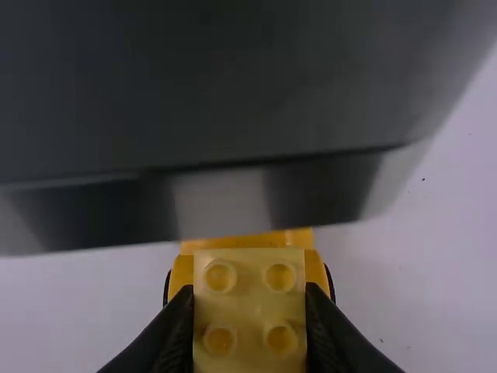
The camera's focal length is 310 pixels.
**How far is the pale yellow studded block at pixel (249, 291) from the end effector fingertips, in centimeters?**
0.7 cm

